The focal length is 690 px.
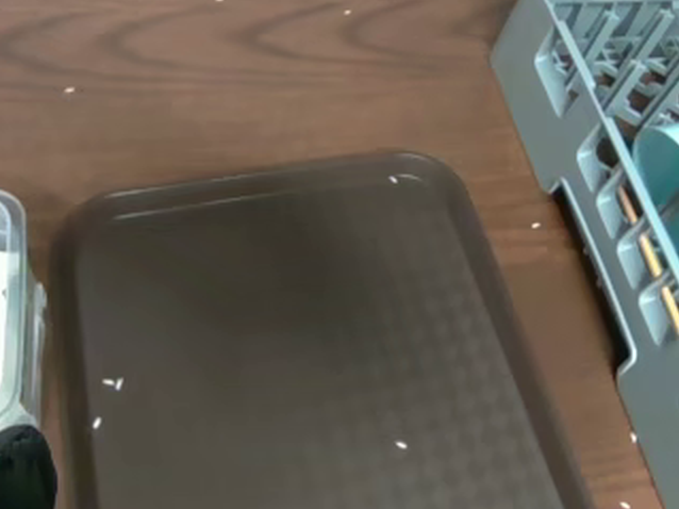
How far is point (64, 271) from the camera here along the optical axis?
18.55 inches

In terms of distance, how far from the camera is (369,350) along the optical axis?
47.1cm

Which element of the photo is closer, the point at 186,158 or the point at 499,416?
the point at 499,416

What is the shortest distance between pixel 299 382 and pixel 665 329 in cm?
23.8

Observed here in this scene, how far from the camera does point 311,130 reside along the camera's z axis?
21.79 inches

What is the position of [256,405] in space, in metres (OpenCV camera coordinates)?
(-0.051, 0.095, 0.445)

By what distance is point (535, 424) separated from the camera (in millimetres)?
460

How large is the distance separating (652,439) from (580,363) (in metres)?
0.068

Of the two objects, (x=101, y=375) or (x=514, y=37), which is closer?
(x=101, y=375)

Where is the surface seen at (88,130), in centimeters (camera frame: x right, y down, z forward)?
(-18.8, -9.3, 52.8)

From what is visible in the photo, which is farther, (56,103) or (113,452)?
(56,103)

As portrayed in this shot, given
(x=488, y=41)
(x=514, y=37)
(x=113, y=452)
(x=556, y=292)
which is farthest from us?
(x=488, y=41)

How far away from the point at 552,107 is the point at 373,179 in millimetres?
151

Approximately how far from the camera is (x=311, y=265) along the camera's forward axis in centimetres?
49.6

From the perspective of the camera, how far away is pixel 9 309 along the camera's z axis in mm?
372

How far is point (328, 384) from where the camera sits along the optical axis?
1.502ft

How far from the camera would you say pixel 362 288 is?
0.492 m

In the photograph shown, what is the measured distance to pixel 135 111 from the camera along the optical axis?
0.541 meters

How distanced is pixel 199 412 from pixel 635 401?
289 mm

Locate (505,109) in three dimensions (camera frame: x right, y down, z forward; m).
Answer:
(0.145, -0.126, 0.591)

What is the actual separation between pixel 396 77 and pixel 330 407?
29.4 centimetres

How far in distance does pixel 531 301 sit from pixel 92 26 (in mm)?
418

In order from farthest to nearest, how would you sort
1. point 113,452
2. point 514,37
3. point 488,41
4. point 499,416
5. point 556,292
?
point 488,41
point 514,37
point 556,292
point 499,416
point 113,452
